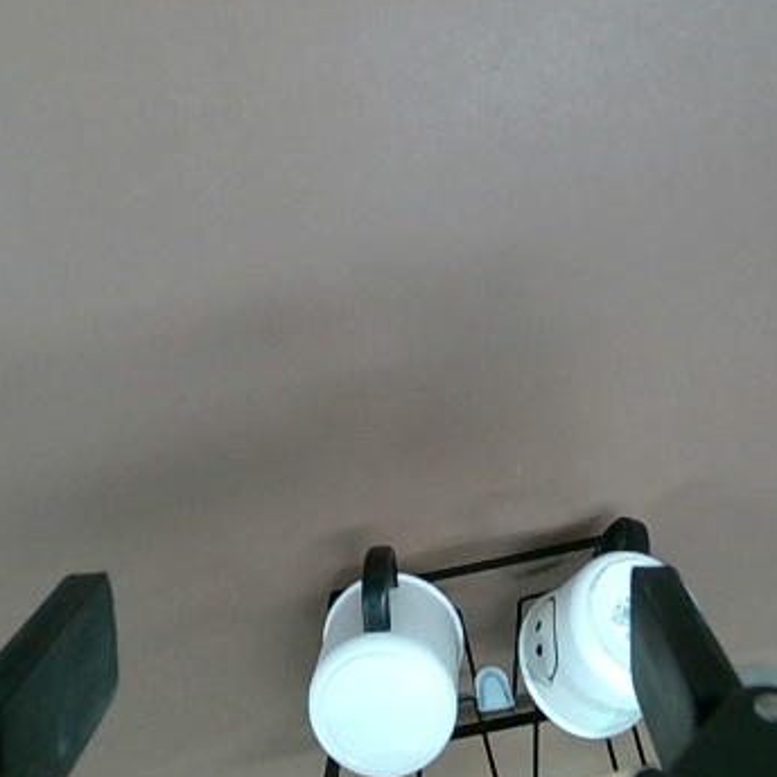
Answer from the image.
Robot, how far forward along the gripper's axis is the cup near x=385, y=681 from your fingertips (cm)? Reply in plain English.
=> Something like 29.3 cm.
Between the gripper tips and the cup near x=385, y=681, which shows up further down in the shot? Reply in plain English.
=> In the shot, the cup near x=385, y=681 appears further down.
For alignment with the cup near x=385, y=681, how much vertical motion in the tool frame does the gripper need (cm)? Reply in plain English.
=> Nudge it 20.4 cm down.
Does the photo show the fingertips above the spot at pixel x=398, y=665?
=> Yes.
